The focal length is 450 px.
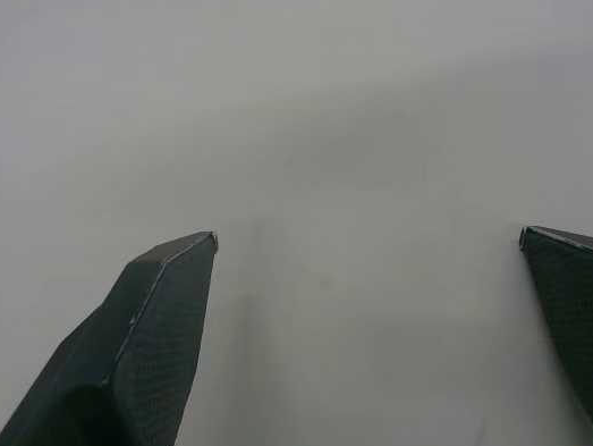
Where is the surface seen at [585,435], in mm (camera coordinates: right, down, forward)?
(54, 40, 81)

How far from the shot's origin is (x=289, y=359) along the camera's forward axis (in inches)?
3.89

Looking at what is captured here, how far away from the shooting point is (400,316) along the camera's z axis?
98 mm

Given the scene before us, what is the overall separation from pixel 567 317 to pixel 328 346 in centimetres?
4.8

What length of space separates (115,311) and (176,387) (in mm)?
17

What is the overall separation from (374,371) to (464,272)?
0.030 m

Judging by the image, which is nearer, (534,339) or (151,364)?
(151,364)

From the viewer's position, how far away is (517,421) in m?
0.084

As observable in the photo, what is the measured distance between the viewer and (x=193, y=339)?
81 mm

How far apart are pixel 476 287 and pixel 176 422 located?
0.217 feet

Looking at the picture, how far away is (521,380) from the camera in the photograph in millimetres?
88

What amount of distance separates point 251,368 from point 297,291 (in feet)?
0.065

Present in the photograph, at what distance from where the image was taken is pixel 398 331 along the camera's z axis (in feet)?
0.317

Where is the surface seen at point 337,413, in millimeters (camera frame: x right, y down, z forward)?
(8, 39, 92)

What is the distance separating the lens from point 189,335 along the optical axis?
80mm

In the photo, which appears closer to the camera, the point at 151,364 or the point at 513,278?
the point at 151,364

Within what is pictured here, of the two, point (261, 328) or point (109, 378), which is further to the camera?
point (261, 328)

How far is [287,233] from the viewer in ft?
0.368

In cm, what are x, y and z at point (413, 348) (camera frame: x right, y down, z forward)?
(2.5, 2.7, 9.5)

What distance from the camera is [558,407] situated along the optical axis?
0.275 feet

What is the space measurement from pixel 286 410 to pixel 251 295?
0.027 meters
